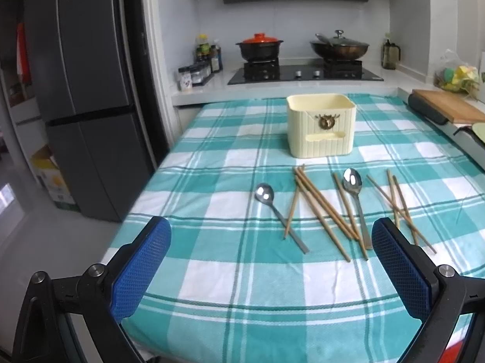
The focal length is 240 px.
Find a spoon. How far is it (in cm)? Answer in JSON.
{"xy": [264, 194], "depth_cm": 46.3}
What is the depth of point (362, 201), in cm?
44.2
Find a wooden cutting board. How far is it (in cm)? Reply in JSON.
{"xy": [459, 111], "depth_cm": 63.1}
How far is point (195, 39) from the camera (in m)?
1.318
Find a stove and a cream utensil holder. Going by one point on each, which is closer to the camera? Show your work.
Stove: at (262, 71), depth ≈ 120.5 cm
Cream utensil holder: at (320, 120), depth ≈ 54.7 cm
Comparison: 54.7 < 120.5
Closer to the camera: cream utensil holder
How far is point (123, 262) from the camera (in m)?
0.070
